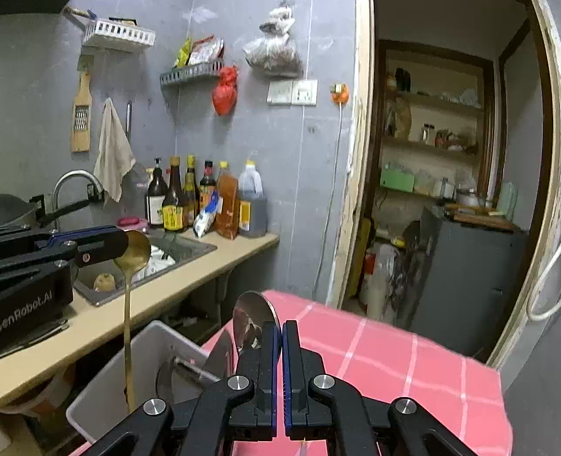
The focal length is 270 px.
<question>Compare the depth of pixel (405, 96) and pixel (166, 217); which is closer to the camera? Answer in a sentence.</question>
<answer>Pixel (166, 217) is nearer.</answer>
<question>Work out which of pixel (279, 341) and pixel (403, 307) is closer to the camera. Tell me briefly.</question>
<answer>Pixel (279, 341).</answer>
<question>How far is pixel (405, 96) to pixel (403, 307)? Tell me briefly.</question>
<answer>About 154.2 cm.</answer>
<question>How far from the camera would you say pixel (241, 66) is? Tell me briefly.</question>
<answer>Looks like 86.6 cm.</answer>
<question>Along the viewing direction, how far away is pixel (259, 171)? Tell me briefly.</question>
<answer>About 93.0 cm.</answer>
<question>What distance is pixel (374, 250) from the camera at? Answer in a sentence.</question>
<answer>It's roughly 171.5 cm from the lens.</answer>
